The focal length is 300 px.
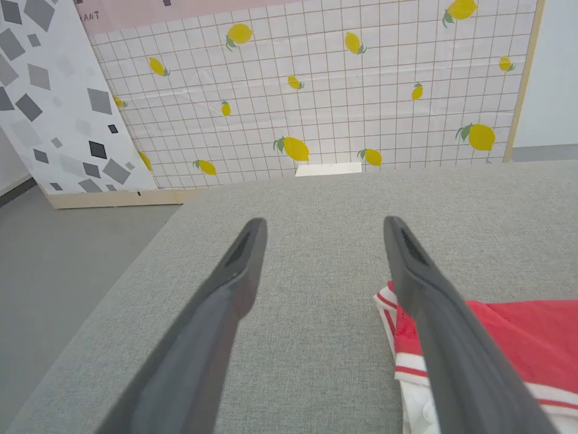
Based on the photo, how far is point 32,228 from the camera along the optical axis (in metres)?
1.324

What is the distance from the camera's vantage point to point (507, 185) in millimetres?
363

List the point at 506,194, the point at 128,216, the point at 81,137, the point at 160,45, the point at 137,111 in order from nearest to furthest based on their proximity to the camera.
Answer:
the point at 506,194
the point at 160,45
the point at 137,111
the point at 81,137
the point at 128,216

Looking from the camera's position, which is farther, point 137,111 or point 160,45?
point 137,111

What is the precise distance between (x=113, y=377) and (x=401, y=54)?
35.84 inches

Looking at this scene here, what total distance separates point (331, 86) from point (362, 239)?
678mm

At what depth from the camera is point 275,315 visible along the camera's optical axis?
0.897 ft

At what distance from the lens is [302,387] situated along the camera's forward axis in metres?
0.221

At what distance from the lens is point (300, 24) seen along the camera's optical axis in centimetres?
77.5

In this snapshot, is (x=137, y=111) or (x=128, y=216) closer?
(x=137, y=111)

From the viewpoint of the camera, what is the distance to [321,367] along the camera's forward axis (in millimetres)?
228

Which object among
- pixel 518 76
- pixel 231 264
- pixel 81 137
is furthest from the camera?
pixel 81 137

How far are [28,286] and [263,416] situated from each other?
1.159 m

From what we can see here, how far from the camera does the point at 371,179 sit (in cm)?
44.3

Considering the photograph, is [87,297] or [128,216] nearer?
[87,297]

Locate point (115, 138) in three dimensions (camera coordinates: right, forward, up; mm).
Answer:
(-623, 1083, 285)

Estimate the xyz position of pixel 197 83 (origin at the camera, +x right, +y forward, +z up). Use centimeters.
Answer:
(-28.6, 91.9, 41.8)

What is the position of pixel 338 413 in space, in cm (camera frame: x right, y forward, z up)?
(3.4, 20.2, -13.6)

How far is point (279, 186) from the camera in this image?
48.1 cm

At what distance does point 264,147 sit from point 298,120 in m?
0.157

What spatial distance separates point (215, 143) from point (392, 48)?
63.6cm

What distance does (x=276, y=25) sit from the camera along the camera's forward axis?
0.787 m

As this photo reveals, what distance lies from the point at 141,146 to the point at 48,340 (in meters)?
0.657
